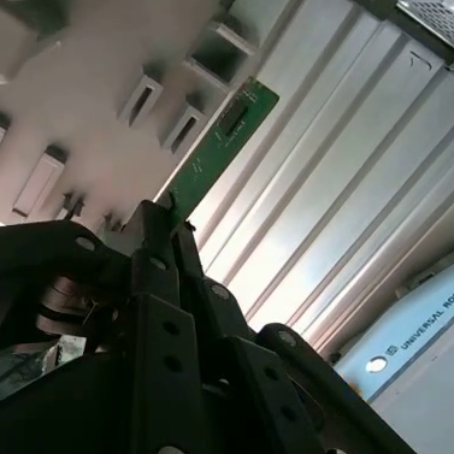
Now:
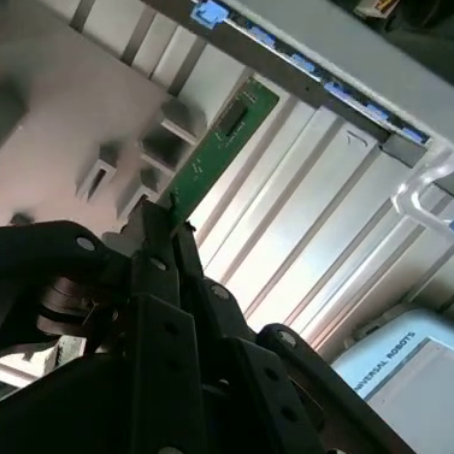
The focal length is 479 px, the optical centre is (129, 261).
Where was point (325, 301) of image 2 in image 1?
[376, 248]
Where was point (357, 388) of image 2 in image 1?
[409, 341]
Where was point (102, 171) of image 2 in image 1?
[148, 90]
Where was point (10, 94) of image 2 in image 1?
[48, 4]
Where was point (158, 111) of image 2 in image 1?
[209, 24]
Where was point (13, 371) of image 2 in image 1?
hidden
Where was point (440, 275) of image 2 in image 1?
out of view
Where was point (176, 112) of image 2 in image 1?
[229, 24]
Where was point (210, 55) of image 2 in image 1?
out of view
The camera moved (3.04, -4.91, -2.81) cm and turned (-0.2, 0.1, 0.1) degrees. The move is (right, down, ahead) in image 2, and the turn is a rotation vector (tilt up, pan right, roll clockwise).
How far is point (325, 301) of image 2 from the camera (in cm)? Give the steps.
Match in image 1: (376, 248)
Lens distortion: small
Corrected for the turn = (376, 248) rotated by (0.2, -0.1, -0.1) degrees = (375, 246)
Parallax in y = 246 − 301 = -55 px
Pixels from centre = 246 − 261 = -15 px
Depth = (focal length × move down − pixels from centre × move ahead) ÷ parallax = (479 × (-4.91) − (-15) × (-2.81)) ÷ (-55) = (-2351.89 − 42.15) ÷ (-55) = -2394.04 ÷ (-55) = 43.5 cm
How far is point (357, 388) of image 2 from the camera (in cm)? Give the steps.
Match in image 1: (409, 341)
Lens distortion: small
Corrected for the turn = (409, 341) rotated by (0.2, -0.1, -0.1) degrees = (408, 339)
Parallax in x = 408 − 357 = 51 px
Pixels from centre = 408 − 129 = 279 px
Depth = (focal length × move right − pixels from centre × move ahead) ÷ parallax = (479 × 3.04 − 279 × (-2.81)) ÷ 51 = (1456.16 − (-783.99)) ÷ 51 = 2240.15 ÷ 51 = 43.9 cm
